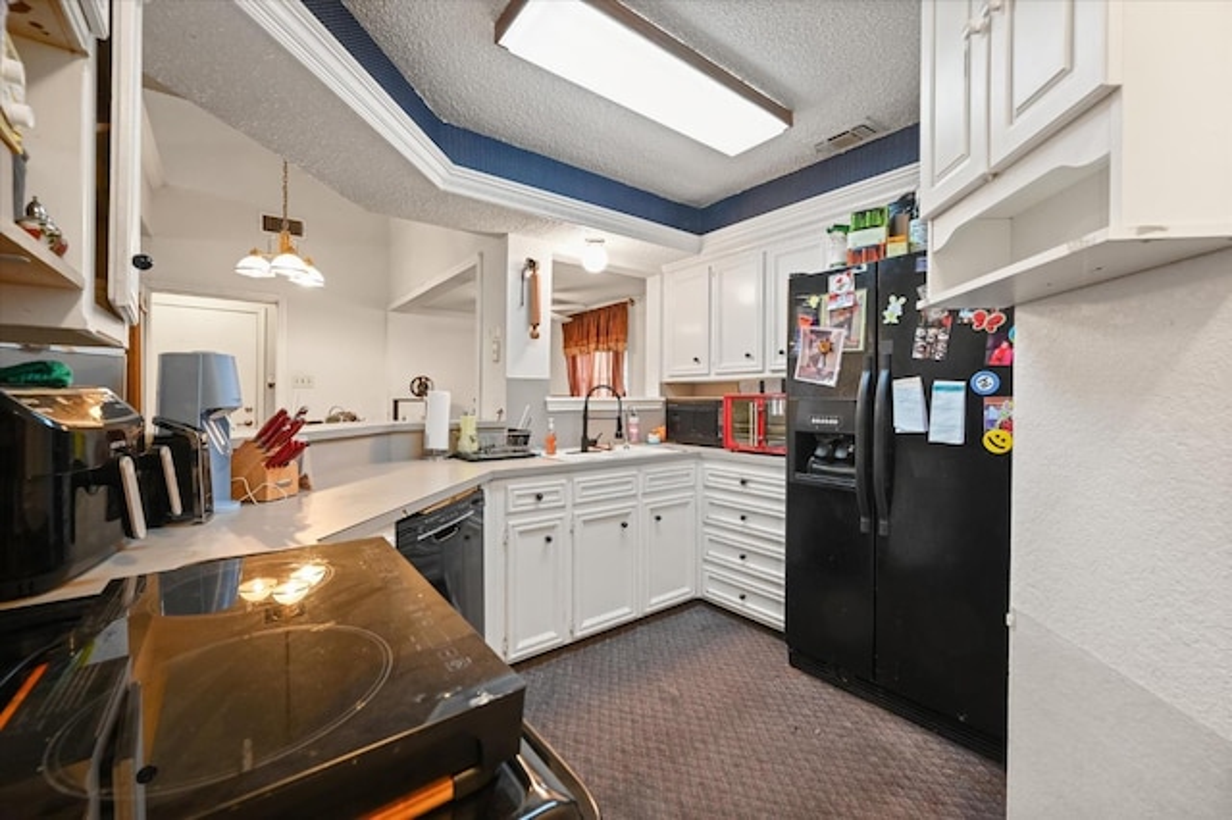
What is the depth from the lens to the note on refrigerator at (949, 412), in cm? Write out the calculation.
Opposite edges: (948, 380), (946, 444)
Actual size across the line of sight ~ 21.8 cm
Size in the image = sqrt((948 - 946)**2 + (444 - 380)**2) = 64 px
Focal length ~ 510 px
Distance from the camera = focal length * actual size / size in the image = 510 * 21.8 / 64 = 173.7 cm
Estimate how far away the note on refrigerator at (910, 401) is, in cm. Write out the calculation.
Opposite edges: (909, 377), (910, 434)
Actual size across the line of sight ~ 20.6 cm
Size in the image = sqrt((910 - 909)**2 + (434 - 377)**2) = 57 px
Distance from the camera = focal length * actual size / size in the image = 510 * 20.6 / 57 = 184.3 cm
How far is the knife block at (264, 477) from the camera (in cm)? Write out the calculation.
Opposite edges: (230, 471), (298, 471)
Actual size across the line of sight ~ 21.5 cm
Size in the image = 298 - 230 = 68 px
Distance from the camera = focal length * actual size / size in the image = 510 * 21.5 / 68 = 161.2 cm
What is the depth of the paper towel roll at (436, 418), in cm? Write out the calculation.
Opposite edges: (438, 390), (436, 453)
Actual size across the line of sight ~ 31.9 cm
Size in the image = sqrt((438 - 436)**2 + (453 - 390)**2) = 63 px
Distance from the camera = focal length * actual size / size in the image = 510 * 31.9 / 63 = 258.2 cm
